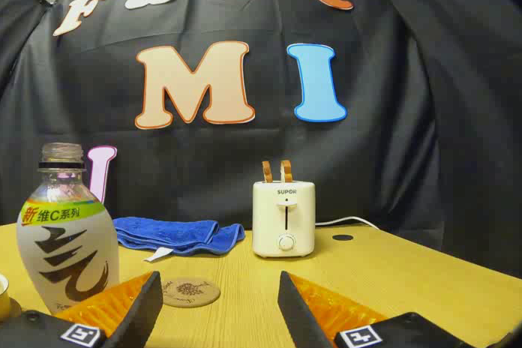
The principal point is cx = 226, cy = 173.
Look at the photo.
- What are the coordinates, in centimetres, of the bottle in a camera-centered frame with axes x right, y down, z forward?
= (-7.6, 3.7, 9.2)
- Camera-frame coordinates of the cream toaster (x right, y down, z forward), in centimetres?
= (8.6, 7.2, 34.7)
